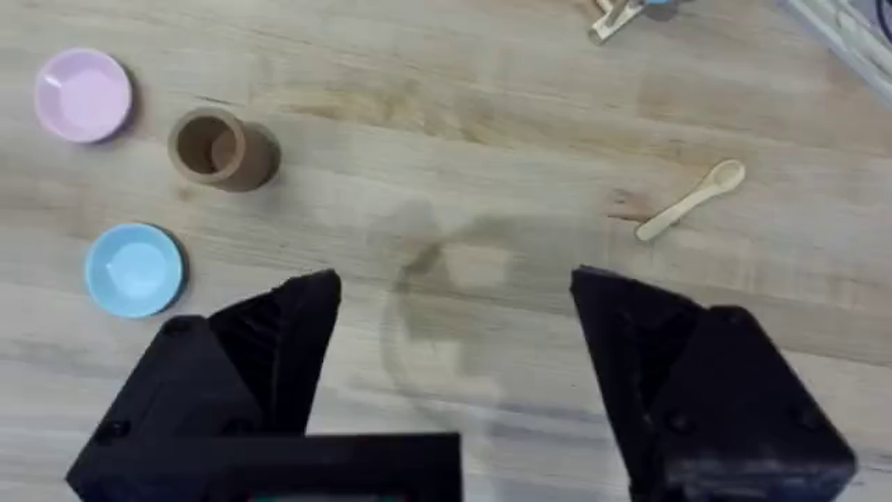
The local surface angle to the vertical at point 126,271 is 89°.
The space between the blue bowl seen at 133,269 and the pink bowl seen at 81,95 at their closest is 72 millimeters.
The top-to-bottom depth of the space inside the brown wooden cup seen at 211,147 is 45 millimeters.
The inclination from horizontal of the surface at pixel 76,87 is 1°.
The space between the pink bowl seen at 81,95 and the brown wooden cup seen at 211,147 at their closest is 72 millimeters.
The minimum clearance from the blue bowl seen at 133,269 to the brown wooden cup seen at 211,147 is 61 millimeters.
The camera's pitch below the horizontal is 89°.
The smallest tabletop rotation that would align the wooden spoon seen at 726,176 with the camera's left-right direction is 38°.
